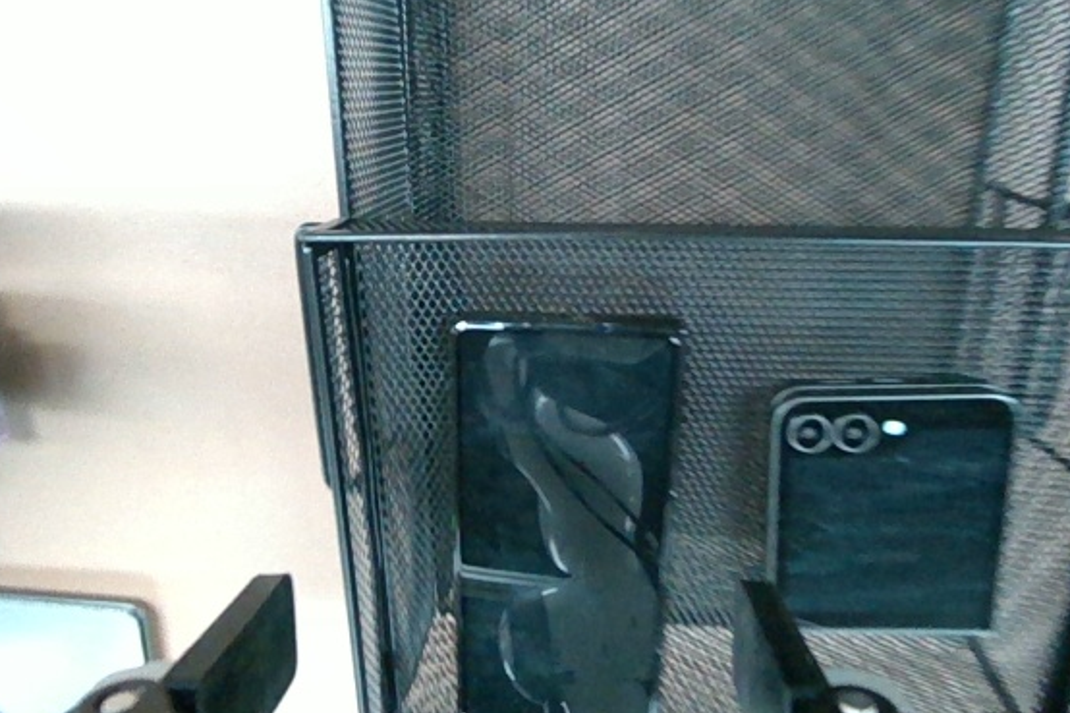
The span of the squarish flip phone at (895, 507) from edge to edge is 7 cm.
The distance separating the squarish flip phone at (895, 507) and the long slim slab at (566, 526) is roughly 10 cm.
